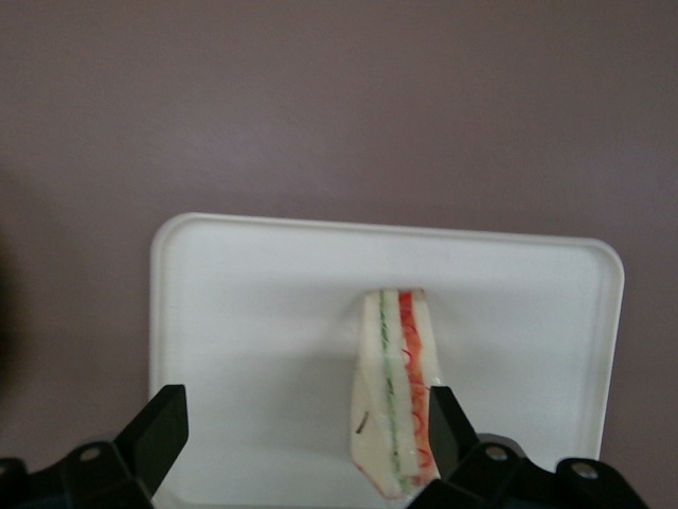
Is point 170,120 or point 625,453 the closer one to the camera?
point 170,120

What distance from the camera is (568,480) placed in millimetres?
93

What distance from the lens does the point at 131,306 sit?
32.9 centimetres

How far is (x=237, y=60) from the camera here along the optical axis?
31.4 centimetres

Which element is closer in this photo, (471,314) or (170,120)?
(170,120)

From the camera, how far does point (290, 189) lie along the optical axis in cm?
32.5

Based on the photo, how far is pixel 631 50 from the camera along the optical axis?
1.071 feet

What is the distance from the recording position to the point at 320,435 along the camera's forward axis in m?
0.345

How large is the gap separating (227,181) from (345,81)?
121 mm

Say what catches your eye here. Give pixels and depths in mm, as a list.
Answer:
- sandwich [394,393]: 303 mm
- tray [245,319]: 331 mm

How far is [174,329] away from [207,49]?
219 millimetres

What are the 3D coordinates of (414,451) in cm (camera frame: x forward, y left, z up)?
(29.4, -5.2, -13.7)

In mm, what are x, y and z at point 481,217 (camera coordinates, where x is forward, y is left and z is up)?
(334, -113, 34)

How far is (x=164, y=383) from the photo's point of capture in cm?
33.3

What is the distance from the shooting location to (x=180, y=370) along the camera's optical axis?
0.333m

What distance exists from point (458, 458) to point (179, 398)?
9.4cm

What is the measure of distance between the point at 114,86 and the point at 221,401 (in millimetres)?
261

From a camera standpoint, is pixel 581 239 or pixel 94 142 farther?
pixel 581 239
